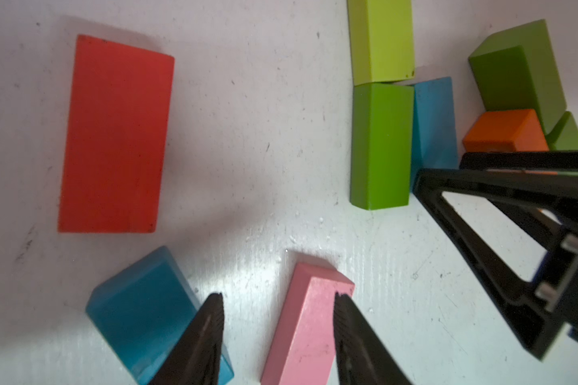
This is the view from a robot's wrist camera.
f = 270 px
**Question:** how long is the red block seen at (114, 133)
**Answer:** 6.0 cm.

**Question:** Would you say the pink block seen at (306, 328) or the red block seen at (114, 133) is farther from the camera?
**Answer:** The pink block.

